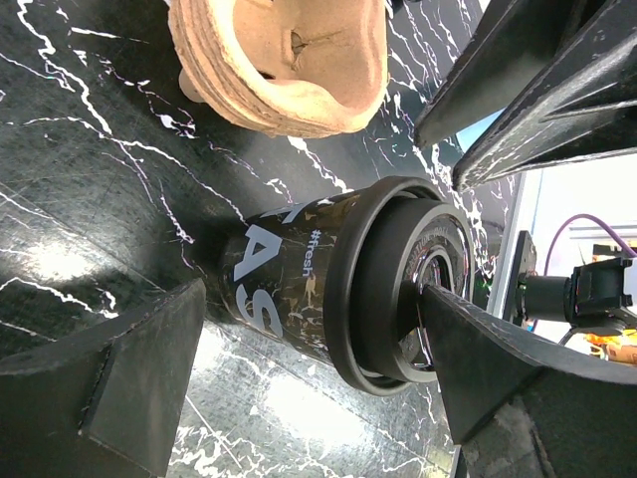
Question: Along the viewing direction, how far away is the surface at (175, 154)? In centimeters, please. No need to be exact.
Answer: 19

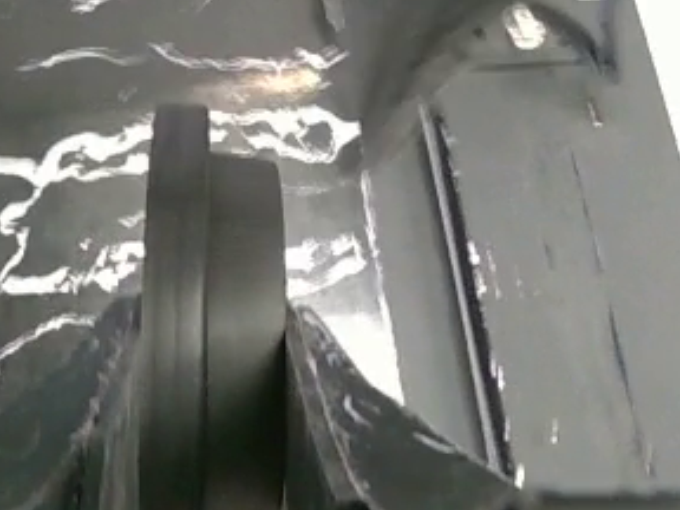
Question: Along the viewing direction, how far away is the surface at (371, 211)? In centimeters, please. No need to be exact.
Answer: 42

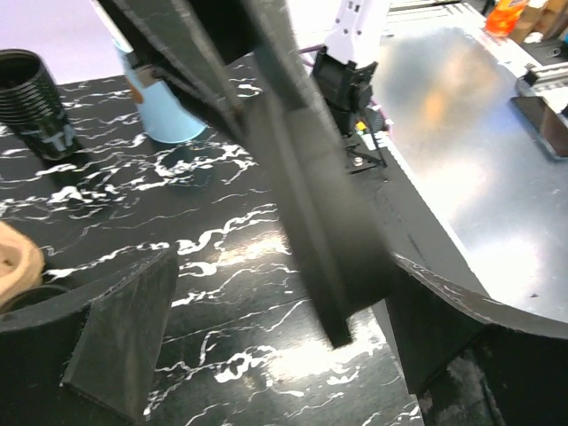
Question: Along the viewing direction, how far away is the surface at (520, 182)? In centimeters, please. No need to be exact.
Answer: 57

